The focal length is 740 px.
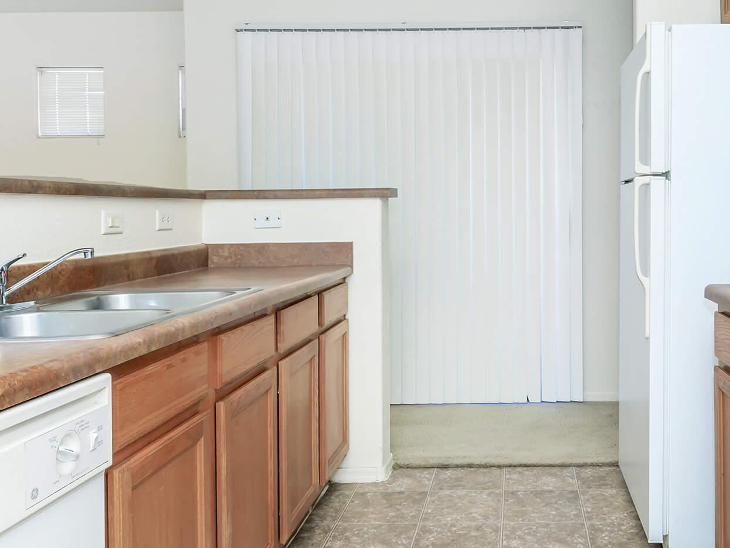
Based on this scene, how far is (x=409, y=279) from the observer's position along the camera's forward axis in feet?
14.4

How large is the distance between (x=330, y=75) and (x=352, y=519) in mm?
2647

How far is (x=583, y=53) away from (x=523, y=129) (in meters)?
0.55

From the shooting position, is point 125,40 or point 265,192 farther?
point 125,40

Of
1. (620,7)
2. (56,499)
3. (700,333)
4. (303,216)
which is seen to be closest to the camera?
(56,499)

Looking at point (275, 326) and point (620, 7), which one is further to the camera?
point (620, 7)

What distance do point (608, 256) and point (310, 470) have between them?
237 cm

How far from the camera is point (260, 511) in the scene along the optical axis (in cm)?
205

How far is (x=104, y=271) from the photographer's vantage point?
2.36 meters

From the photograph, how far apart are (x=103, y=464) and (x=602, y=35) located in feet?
12.2

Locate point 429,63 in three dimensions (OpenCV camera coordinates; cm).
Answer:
(38, -122, 430)

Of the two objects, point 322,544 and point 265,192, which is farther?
point 265,192

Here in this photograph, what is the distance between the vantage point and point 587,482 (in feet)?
9.53

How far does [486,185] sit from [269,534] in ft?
8.66

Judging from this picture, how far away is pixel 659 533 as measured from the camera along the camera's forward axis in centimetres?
220

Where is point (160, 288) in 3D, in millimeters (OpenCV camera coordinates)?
(-584, 43, 2320)

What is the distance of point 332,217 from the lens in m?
3.12

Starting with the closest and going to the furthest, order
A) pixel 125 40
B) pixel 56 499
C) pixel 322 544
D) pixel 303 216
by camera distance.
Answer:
pixel 56 499 → pixel 322 544 → pixel 303 216 → pixel 125 40

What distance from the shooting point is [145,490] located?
1.41m

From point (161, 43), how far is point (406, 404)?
11.9ft

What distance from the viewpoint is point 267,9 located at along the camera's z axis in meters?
4.45

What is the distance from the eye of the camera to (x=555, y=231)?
419cm

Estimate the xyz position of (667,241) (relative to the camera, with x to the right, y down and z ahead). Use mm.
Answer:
(906, -98, 2124)
